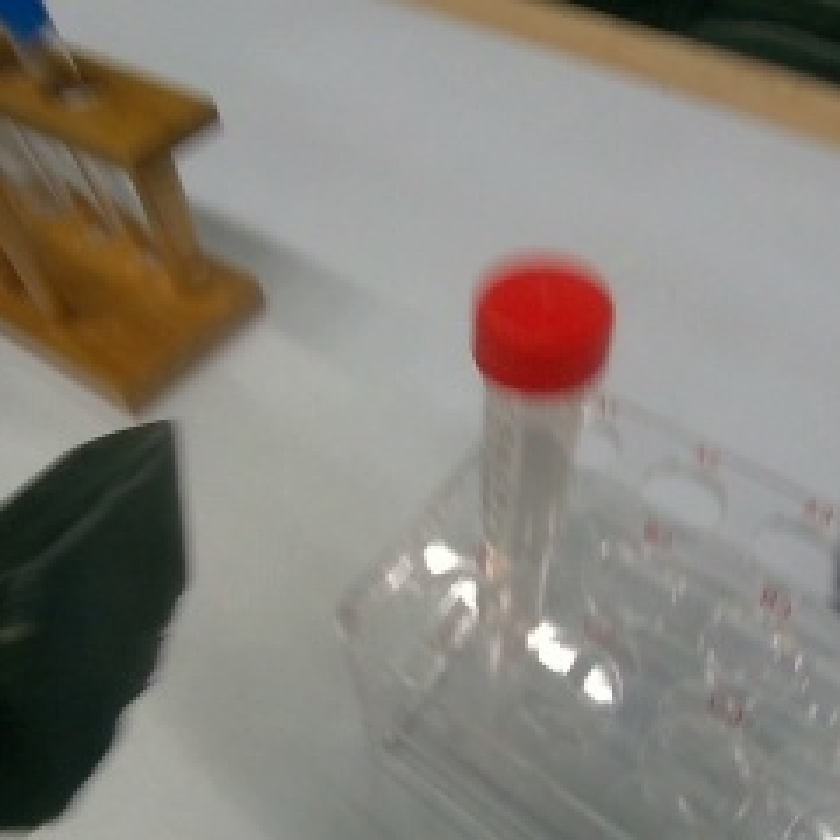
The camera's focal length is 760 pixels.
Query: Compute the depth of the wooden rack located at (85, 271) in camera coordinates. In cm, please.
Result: 28.9 cm.
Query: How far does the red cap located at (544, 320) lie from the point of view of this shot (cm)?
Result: 10.8 cm.
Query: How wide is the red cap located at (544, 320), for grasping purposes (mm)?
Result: 19 mm.
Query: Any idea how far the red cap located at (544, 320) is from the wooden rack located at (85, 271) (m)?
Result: 0.238 m.
